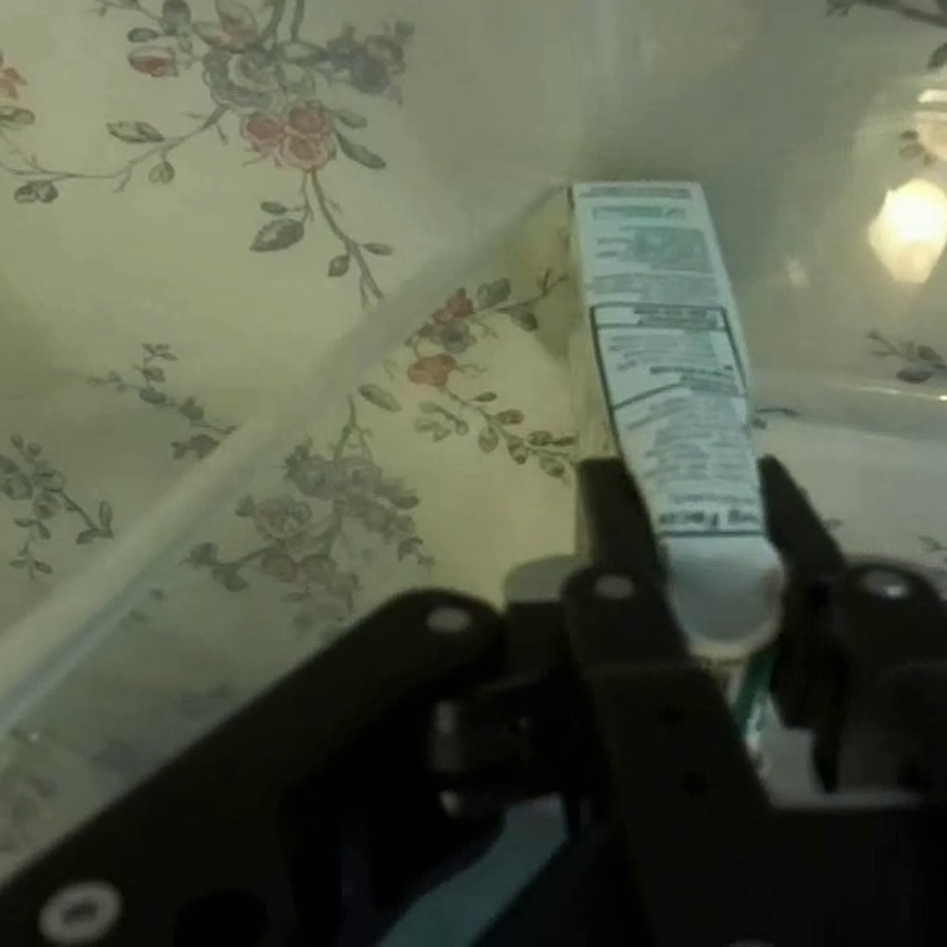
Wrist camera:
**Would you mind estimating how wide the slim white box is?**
19 mm

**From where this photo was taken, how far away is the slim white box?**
160 mm

